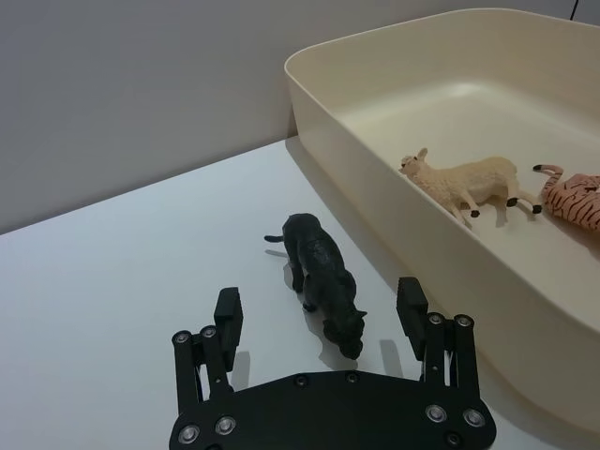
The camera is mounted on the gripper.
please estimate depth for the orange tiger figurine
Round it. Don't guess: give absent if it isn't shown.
around 24 cm
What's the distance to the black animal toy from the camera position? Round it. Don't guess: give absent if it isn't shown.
around 19 cm
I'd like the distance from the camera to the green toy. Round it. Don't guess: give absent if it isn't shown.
absent
